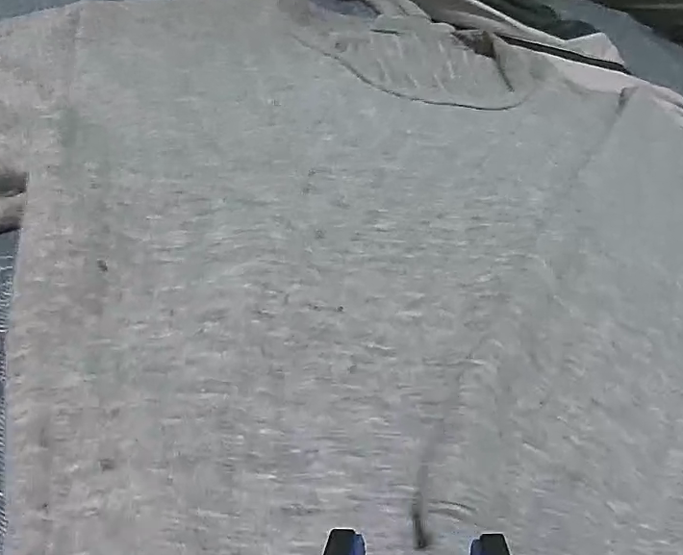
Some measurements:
more distant of pixel [72, 34] / the grey sweater at [269, 275] ... Pixel [72, 34].
pixel [381, 414] compared to pixel [171, 6], nearer ... Pixel [381, 414].
proximity winner pixel [307, 484] vs pixel [306, 315] ... Pixel [307, 484].
camera-to-pixel [567, 299] distance ... 22.6 cm.
pixel [29, 332] camera range ... 14.9 cm.
